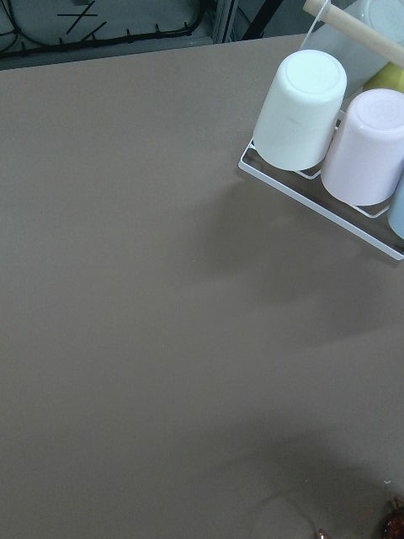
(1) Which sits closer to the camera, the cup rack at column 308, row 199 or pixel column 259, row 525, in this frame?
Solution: Pixel column 259, row 525
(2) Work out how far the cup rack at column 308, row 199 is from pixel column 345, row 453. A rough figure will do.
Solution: 28 cm
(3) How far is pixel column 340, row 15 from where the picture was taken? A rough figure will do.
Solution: 31 cm
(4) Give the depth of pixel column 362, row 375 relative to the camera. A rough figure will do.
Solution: 43 cm
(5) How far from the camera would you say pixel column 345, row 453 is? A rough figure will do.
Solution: 41 cm
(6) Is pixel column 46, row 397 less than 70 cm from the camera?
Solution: Yes
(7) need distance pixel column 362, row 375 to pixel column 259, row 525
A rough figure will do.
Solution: 19 cm
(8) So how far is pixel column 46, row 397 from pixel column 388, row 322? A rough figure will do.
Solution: 38 cm
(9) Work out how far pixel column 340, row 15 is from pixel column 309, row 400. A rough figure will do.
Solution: 36 cm
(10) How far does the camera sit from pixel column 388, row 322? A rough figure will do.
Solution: 45 cm
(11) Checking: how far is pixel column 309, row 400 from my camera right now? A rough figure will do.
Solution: 42 cm
